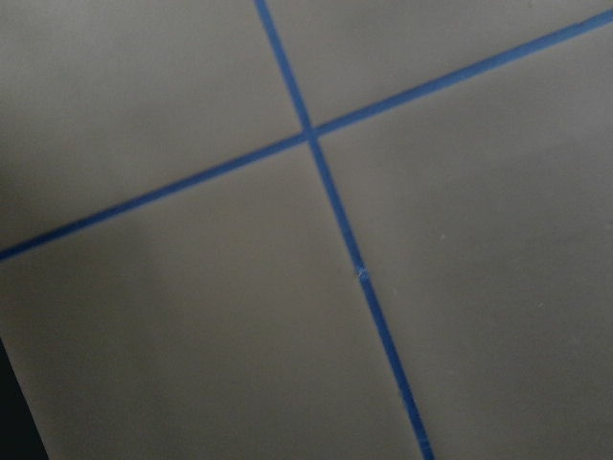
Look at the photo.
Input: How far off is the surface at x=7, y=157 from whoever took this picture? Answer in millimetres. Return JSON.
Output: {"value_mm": 454}
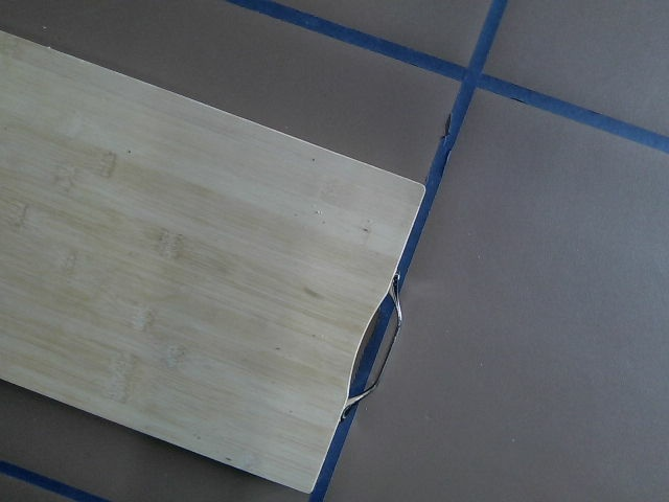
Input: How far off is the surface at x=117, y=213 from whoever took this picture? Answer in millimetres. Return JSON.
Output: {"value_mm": 349}
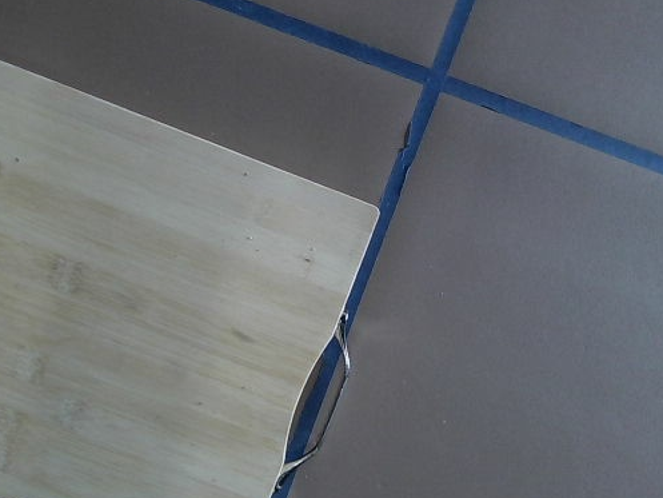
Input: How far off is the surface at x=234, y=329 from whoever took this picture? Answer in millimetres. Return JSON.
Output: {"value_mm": 364}
